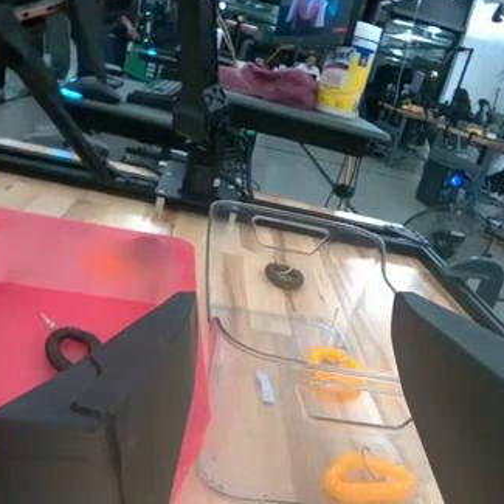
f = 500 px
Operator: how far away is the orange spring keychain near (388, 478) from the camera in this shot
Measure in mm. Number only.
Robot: 321
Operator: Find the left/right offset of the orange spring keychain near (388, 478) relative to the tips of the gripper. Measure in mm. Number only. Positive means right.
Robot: 77
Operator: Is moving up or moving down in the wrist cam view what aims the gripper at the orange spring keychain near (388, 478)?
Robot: down
